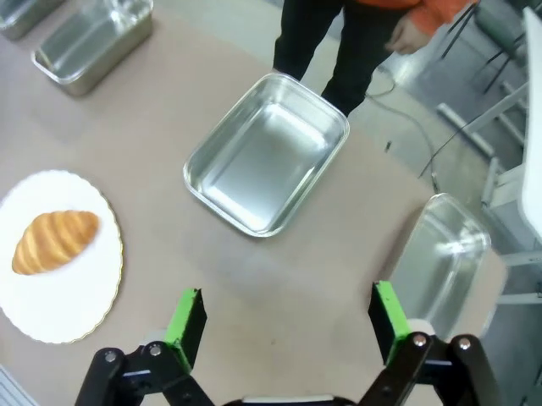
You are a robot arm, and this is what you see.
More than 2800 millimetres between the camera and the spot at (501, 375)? No.
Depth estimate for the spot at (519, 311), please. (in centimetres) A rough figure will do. About 141 centimetres.
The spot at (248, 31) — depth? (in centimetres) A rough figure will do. About 156 centimetres.
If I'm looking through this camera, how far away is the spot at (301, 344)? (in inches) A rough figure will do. About 14 inches.
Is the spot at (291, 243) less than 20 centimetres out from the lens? No.
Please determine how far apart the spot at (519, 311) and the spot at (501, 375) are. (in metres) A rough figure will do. About 0.42 metres.
